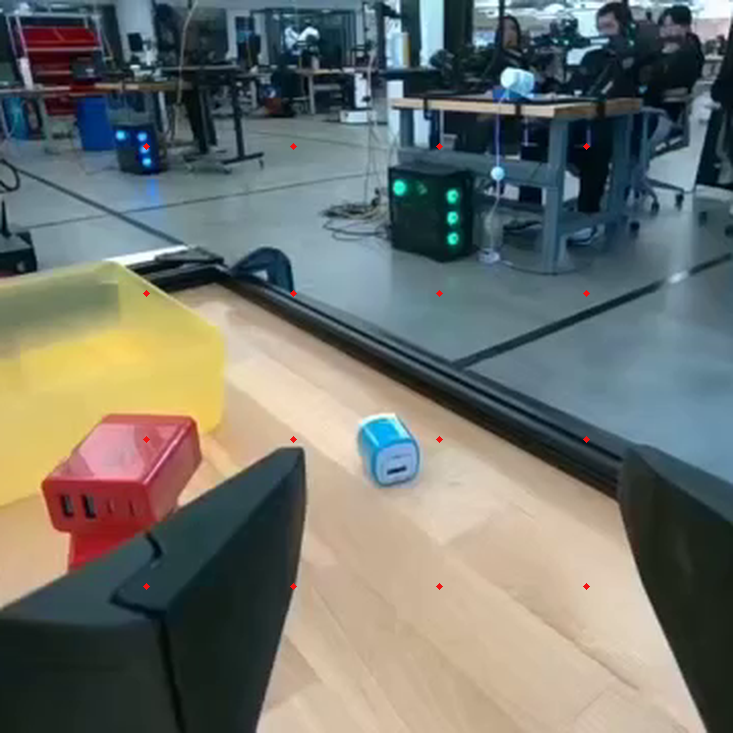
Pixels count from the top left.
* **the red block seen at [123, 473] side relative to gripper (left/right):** left
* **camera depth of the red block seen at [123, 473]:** 26.8 centimetres
